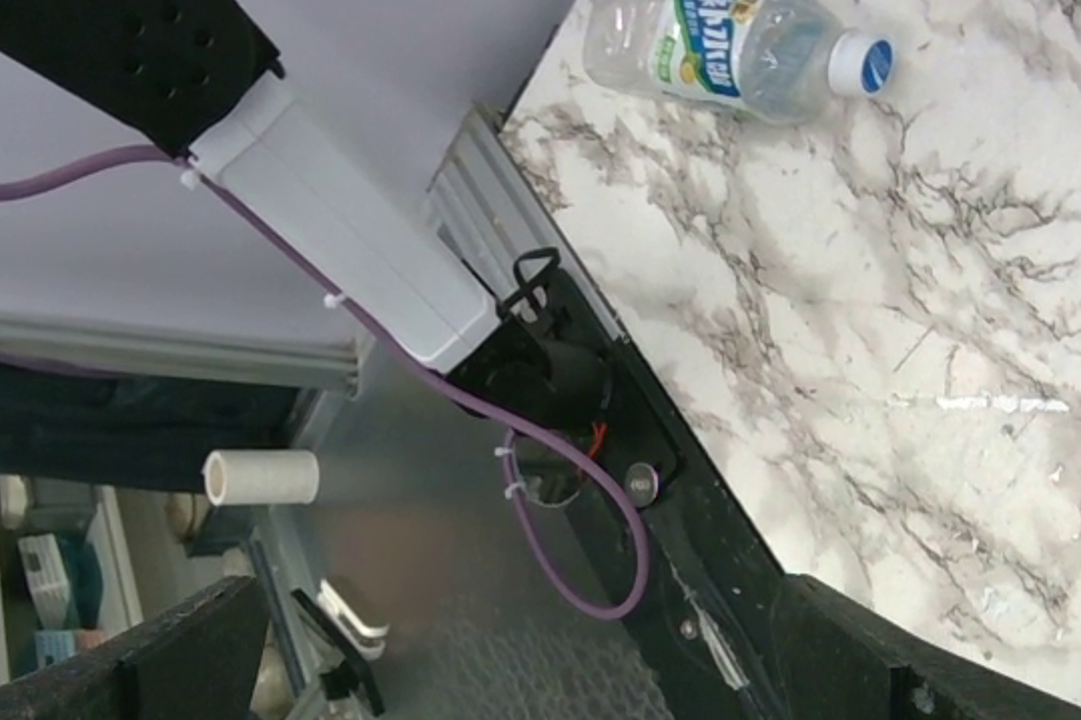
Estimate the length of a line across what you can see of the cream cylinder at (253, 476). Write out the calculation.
Actual span ≈ 11.6 cm
Edge pixels: (205, 479), (317, 474)
Span in the image = √((317 - 205)² + (479 - 474)²) = 112 px
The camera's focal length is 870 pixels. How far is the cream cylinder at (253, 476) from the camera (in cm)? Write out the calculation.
Distance from the camera = focal length × actual span / span in the image = 870 × 11.6 / 112 = 90.1 cm
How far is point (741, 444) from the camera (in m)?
0.535
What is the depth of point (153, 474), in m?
0.942
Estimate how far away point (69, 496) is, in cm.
230.2
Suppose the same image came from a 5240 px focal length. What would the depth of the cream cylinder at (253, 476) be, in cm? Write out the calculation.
Distance from the camera = focal length × actual span / span in the image = 5240 × 11.6 / 112 = 542.7 cm
